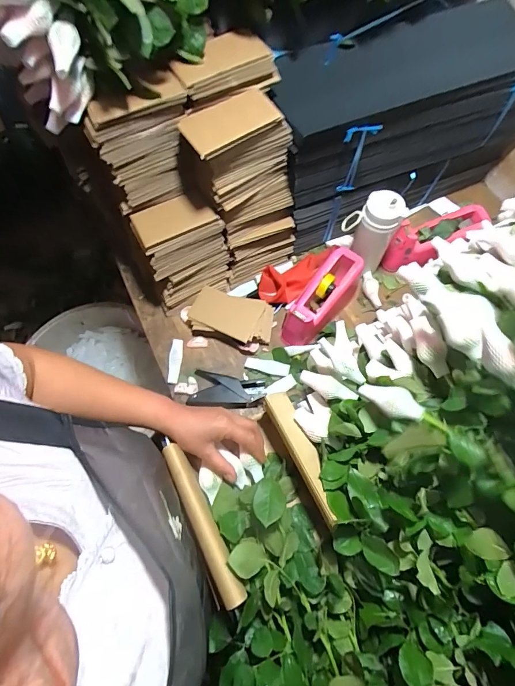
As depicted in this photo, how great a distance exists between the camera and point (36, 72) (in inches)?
18.74

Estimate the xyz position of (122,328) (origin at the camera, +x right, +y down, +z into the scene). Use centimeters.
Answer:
(-52.0, -5.4, 139.2)

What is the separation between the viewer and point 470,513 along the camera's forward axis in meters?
0.43

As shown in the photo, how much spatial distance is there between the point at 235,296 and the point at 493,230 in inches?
18.67

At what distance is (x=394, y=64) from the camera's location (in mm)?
674

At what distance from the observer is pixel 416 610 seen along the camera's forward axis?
461 mm

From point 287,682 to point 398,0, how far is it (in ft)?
3.39

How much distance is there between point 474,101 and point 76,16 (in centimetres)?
62.5

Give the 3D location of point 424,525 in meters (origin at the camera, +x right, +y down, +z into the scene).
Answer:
(0.206, 0.225, 0.445)

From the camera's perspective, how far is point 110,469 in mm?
307

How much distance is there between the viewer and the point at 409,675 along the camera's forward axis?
0.41 m

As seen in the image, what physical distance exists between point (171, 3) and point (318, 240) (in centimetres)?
46.9

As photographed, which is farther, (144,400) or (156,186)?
(156,186)

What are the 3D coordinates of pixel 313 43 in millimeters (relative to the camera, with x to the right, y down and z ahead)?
(101, -541, 653)

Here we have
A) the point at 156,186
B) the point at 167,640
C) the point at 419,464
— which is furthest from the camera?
the point at 156,186

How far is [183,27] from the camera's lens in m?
0.50

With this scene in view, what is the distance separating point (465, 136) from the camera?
691mm

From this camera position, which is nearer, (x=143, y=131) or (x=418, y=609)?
(x=418, y=609)

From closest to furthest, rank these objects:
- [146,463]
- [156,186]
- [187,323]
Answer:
[146,463], [156,186], [187,323]

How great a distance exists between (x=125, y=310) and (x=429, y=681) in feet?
4.17

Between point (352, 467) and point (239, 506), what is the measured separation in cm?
17.3

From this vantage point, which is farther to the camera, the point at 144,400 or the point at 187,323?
the point at 187,323

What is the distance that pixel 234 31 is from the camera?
0.58m
